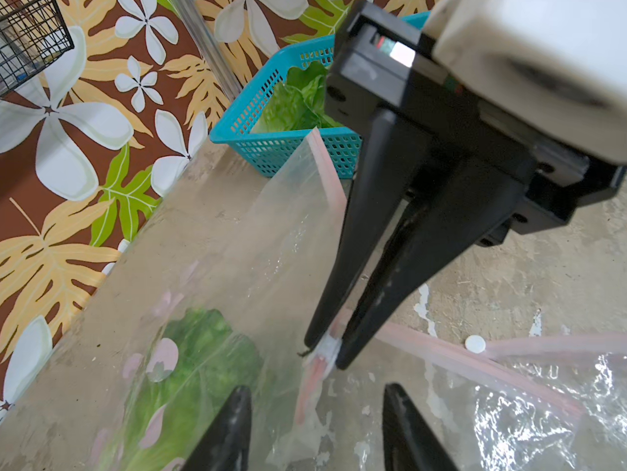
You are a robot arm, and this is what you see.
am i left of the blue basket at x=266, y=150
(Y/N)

N

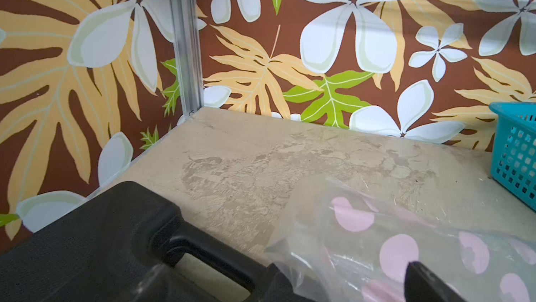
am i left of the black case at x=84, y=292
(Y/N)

N

